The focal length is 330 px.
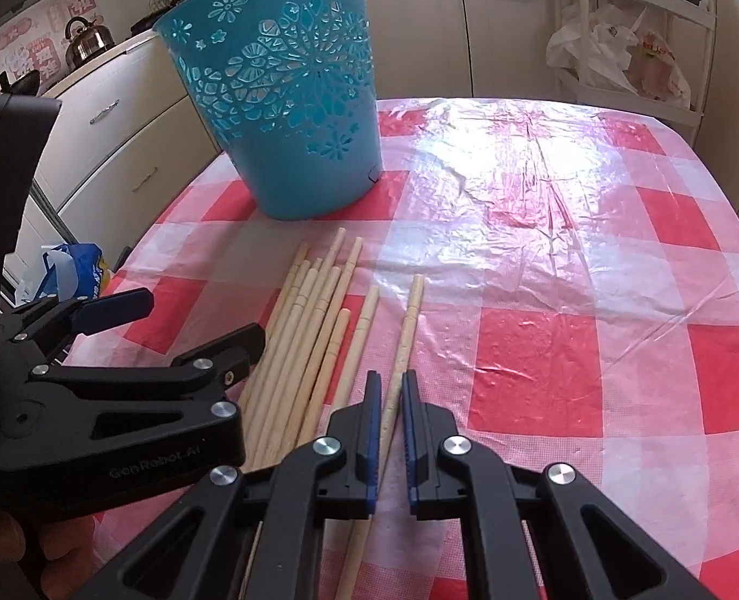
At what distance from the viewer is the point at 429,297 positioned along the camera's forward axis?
0.507 feet

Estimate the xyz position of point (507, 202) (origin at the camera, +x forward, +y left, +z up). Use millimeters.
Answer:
(182, -83, 60)

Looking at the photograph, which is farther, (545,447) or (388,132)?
(388,132)

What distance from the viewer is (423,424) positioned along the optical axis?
0.090m

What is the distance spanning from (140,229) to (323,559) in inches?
52.96

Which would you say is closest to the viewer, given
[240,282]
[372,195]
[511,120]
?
[240,282]

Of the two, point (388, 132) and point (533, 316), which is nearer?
point (533, 316)

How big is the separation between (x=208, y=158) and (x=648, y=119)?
5.105ft

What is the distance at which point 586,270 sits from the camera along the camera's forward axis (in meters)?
0.140

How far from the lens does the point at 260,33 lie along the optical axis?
109 millimetres

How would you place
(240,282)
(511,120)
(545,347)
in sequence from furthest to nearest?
(511,120) → (240,282) → (545,347)

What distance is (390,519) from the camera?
0.099 meters

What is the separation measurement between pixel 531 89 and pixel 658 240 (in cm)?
88.4

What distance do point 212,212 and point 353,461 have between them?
0.800ft

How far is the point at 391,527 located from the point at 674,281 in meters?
0.180

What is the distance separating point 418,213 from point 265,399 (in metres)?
0.133

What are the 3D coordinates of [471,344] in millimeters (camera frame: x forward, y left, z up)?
(135, -43, -19)

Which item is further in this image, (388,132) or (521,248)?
(388,132)

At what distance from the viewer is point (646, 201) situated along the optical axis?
155mm

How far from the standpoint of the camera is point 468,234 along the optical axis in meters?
0.172

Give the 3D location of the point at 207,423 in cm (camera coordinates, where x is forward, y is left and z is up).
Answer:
(7.4, 4.2, -3.2)

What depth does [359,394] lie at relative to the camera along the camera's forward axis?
13.3 centimetres

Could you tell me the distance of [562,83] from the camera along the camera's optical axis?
592mm
